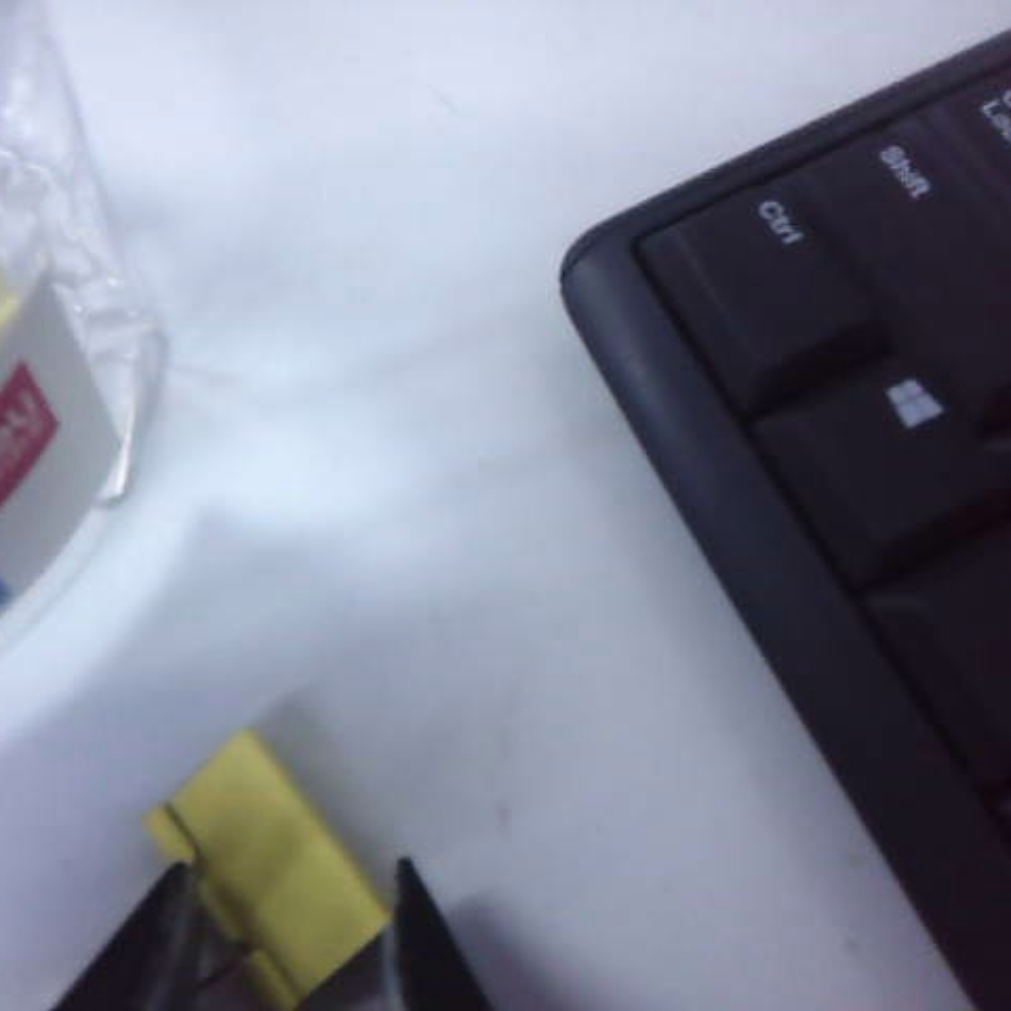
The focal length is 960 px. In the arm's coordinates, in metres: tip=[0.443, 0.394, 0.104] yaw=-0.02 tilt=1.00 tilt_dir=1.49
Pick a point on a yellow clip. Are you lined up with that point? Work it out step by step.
Yellow clip: pixel (285, 894)
Going straight down, the gripper lands at: (299, 878)
Gap right in the picture ≈ -0.001 m
Gap up in the picture ≈ -0.001 m
Picture right, in the arm's axes = (cos(yaw), sin(yaw)) = (cos(-0.02), sin(-0.02)) = (1.000, -0.020)
Picture up, in the arm's axes = (-sin(yaw), cos(yaw)) = (0.020, 1.000)
Move = gap right * picture right + gap up * picture up = -0.001 * (1.000, -0.020) + (-0.001) * (0.020, 1.000) = (-0.001, -0.001) m
Target = tip + move = (0.443, 0.394) + (-0.001, -0.001) = (0.442, 0.393) m
Length of the move = sqrt((-0.001)^2 + (-0.001)^2) = 0.001 m
Lined up (within 0.02 m)? 0.001 < 0.02, so yes
